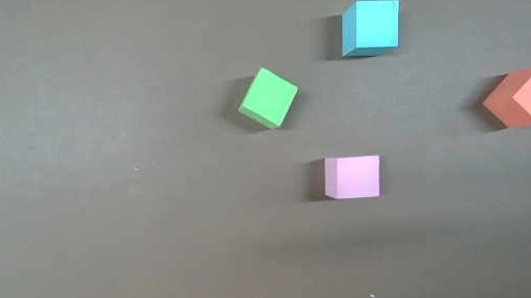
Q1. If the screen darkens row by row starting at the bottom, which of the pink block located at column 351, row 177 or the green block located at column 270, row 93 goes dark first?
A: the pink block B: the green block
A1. A

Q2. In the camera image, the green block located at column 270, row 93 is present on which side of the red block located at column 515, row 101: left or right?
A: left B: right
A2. A

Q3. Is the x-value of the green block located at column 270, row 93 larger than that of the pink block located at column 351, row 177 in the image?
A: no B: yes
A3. A

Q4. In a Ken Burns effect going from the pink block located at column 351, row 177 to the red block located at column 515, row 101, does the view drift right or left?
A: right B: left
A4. A

